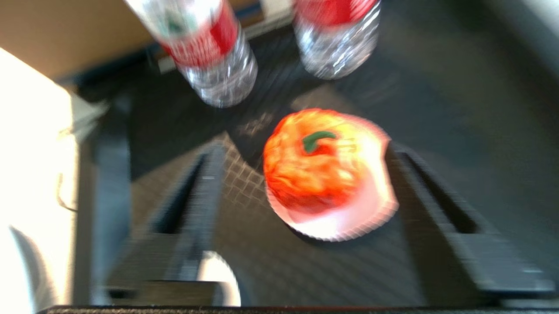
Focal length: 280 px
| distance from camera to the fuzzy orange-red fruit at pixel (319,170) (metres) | 0.177 |
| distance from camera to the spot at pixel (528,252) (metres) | 0.194 |
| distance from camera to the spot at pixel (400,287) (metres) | 0.203 |
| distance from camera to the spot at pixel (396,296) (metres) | 0.201 |
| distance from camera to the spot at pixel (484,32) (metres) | 0.259 |
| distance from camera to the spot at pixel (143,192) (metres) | 0.279 |
